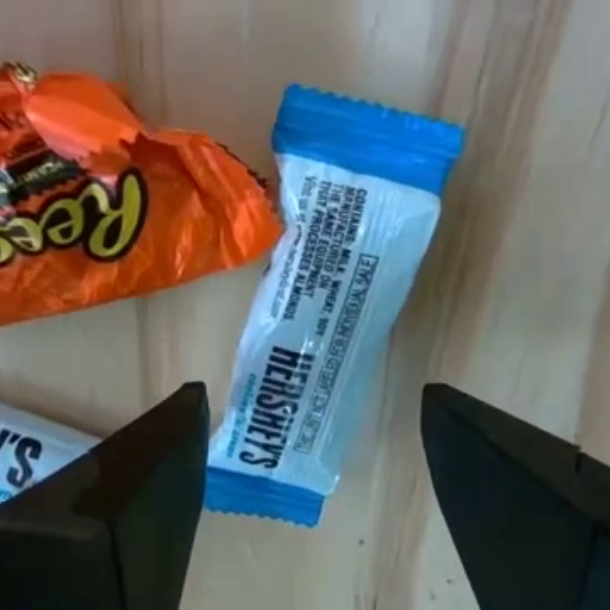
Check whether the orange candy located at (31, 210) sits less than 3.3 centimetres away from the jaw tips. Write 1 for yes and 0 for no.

0

